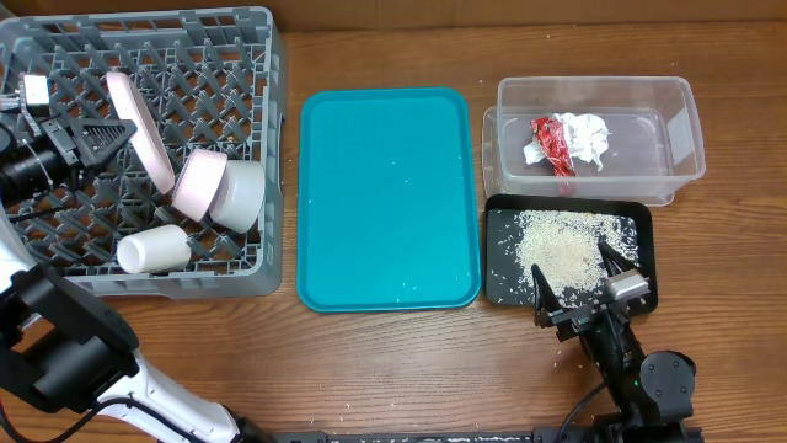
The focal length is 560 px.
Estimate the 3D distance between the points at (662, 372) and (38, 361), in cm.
59.9
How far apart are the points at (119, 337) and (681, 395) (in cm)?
55.2
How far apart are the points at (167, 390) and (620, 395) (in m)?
0.510
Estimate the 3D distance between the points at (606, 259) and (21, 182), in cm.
71.8
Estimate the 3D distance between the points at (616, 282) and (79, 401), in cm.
63.1
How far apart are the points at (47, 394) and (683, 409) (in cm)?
60.4
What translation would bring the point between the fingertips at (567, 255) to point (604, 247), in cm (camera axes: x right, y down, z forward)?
4.7, -1.0, -0.3
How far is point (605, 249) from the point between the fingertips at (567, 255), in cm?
4.9
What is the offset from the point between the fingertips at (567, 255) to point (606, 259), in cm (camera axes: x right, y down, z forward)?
5.3, 0.5, 0.1
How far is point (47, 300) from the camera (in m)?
0.456
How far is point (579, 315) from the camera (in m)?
0.677
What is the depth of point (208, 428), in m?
0.635
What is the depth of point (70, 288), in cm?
48.1
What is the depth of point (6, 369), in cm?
45.9
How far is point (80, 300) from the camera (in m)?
0.480
